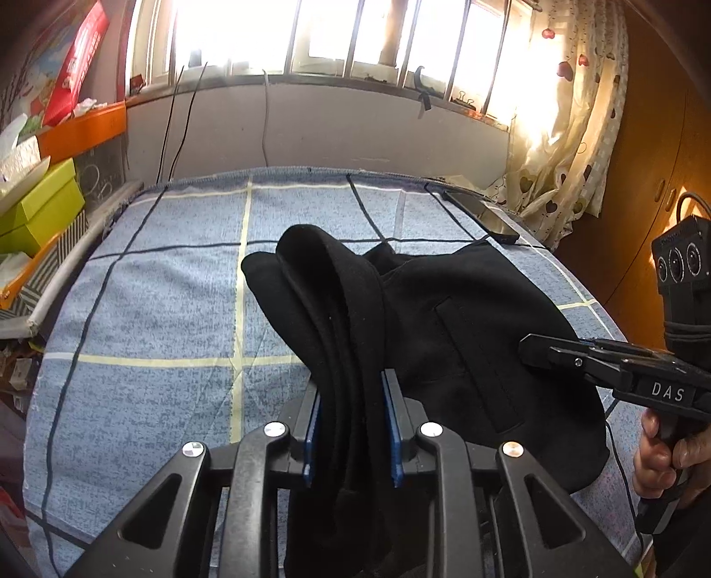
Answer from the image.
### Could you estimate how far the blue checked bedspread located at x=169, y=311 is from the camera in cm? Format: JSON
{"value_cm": 20.1}

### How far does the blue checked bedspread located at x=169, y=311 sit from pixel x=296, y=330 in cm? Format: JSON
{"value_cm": 16.0}

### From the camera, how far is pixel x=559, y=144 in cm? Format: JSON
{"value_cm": 52.1}

